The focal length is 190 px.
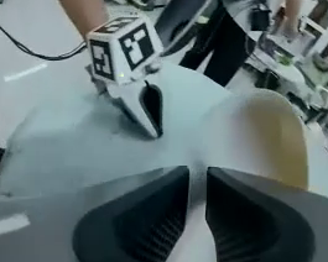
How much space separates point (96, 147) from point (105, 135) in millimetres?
28

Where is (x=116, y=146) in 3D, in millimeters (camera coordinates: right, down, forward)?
(-77, 27, 319)

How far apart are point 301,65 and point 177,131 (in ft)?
6.731

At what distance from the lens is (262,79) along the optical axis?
6.757ft

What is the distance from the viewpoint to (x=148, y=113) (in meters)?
0.307

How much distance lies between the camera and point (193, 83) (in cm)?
46.2

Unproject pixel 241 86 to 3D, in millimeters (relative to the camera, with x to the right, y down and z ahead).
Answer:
(891, -496, 1970)

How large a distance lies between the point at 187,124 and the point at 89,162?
0.193m

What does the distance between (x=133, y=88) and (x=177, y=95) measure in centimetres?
16.8

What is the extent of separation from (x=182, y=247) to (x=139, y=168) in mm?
131

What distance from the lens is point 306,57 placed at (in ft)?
5.381

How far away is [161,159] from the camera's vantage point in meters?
0.326

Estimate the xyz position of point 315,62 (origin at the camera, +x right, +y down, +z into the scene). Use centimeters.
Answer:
(167.1, -68.5, 154.7)

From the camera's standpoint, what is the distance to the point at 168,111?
1.275 ft

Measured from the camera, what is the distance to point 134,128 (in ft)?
1.136

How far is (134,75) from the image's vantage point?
9.48 inches

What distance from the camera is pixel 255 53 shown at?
3.090 feet
